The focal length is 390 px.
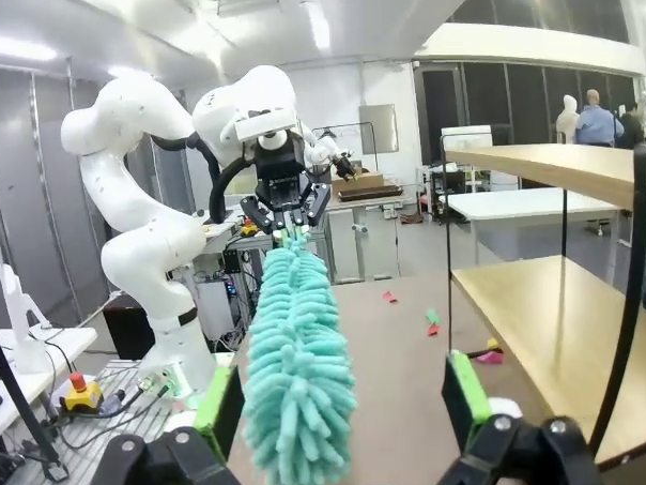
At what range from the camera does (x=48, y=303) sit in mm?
3047

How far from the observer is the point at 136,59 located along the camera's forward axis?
350.0 cm

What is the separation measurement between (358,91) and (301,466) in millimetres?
5965

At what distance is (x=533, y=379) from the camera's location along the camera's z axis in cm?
28.2

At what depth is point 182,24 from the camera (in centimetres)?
295.3

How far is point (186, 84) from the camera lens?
502.8cm

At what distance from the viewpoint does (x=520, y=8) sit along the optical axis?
4568mm

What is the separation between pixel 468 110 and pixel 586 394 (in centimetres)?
640.4

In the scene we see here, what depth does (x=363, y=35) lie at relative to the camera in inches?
173.72

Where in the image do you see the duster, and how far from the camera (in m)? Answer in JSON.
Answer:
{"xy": [296, 365], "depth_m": 0.212}

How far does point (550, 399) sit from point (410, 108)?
19.777ft

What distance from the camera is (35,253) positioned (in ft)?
9.687

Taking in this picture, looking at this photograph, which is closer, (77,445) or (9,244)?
(77,445)

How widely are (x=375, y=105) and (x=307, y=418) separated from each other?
5.969 metres

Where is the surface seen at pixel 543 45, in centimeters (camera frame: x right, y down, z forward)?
(354.5, -322.4, 493.5)

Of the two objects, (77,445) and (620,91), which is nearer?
(77,445)

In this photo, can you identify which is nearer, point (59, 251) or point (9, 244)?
point (9, 244)

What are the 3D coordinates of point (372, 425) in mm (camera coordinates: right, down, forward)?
(68, 249, 482)

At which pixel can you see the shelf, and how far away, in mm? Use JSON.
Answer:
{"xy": [551, 313], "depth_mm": 384}
